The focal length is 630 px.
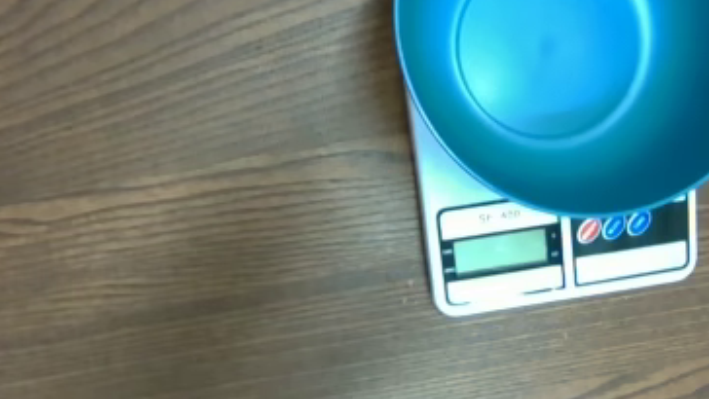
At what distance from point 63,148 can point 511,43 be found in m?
0.245

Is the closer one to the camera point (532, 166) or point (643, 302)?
point (532, 166)

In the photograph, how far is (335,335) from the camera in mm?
360

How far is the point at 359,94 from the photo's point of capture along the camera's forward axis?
0.357 meters

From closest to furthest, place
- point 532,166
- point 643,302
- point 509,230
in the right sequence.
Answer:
point 532,166 → point 509,230 → point 643,302

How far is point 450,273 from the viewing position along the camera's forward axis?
344 millimetres

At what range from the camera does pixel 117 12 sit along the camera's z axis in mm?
353

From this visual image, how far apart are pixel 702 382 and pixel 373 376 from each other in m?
0.202

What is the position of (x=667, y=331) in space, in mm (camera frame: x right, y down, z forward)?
(188, 80, 366)

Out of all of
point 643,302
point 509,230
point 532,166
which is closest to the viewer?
point 532,166

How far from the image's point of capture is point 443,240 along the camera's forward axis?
13.43 inches

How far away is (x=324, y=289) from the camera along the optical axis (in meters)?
0.359

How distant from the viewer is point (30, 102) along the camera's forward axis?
352 millimetres

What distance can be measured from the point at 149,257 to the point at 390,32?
0.183 m

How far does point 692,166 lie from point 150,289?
282 mm

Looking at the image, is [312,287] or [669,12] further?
[312,287]

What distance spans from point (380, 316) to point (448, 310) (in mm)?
40

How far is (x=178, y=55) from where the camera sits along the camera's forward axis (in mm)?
354

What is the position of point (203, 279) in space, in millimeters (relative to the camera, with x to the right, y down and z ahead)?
(-84, 45, 357)

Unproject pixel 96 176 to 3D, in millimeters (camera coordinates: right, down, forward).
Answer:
(-140, -12, 354)

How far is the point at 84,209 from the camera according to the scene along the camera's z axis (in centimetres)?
35.4

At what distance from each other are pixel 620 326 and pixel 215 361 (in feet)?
0.782

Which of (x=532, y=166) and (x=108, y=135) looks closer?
(x=532, y=166)
